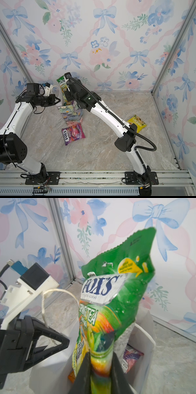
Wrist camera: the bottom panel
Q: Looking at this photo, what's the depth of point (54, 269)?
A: approximately 613 millimetres
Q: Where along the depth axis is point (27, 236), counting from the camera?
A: approximately 447 millimetres
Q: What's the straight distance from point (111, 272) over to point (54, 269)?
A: approximately 590 millimetres
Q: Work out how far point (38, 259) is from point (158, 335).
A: approximately 622 millimetres
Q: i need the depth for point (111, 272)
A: approximately 91 millimetres
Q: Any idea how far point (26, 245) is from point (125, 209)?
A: approximately 397 millimetres
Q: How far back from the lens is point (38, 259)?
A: approximately 520 millimetres
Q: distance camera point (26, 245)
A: approximately 458 millimetres
